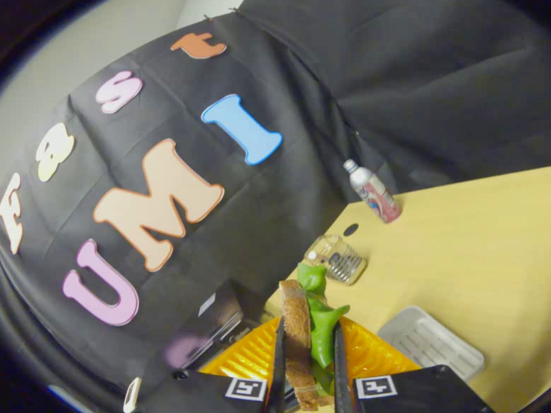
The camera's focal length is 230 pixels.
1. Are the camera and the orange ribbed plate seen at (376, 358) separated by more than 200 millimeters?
No.
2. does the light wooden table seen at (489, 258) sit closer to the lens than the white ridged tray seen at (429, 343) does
No.
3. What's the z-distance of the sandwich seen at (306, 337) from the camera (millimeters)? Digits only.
105
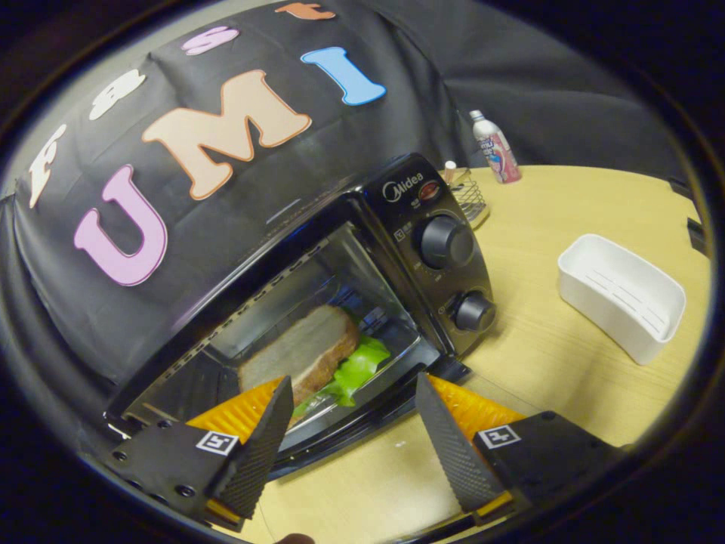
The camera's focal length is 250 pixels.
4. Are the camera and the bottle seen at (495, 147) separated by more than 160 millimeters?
Yes.
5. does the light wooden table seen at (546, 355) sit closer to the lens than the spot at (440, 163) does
Yes.
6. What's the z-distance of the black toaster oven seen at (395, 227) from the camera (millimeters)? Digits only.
122
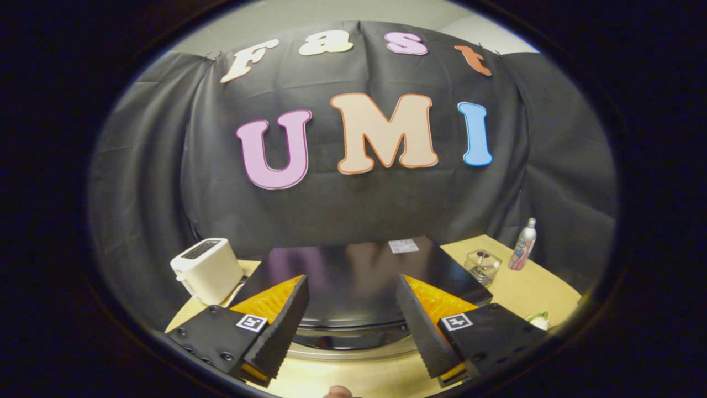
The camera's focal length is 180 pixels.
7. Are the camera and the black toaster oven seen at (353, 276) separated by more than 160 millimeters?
Yes.
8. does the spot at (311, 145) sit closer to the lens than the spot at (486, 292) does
No.
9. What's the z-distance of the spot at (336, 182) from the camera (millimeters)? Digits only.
599
